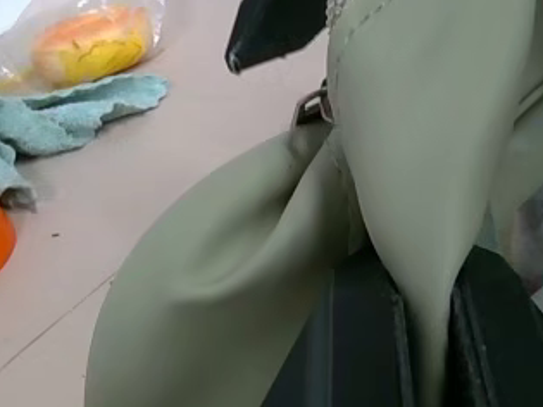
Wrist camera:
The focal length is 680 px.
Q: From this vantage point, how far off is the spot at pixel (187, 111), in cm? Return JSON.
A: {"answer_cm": 47.9}
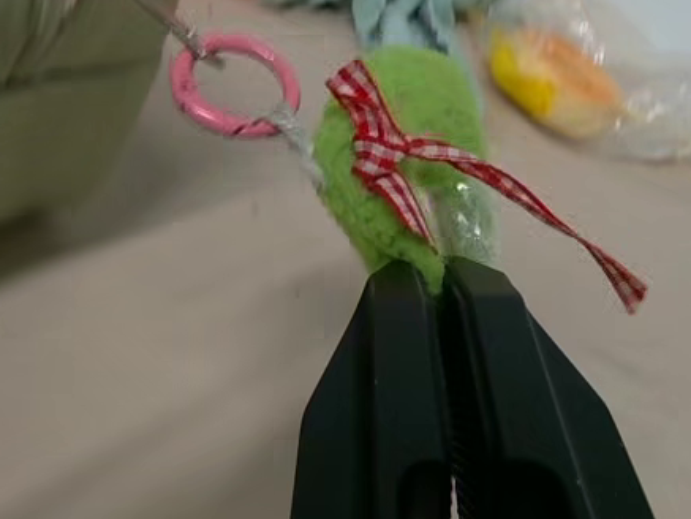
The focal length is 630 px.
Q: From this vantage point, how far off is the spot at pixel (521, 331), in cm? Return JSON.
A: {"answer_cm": 7.4}
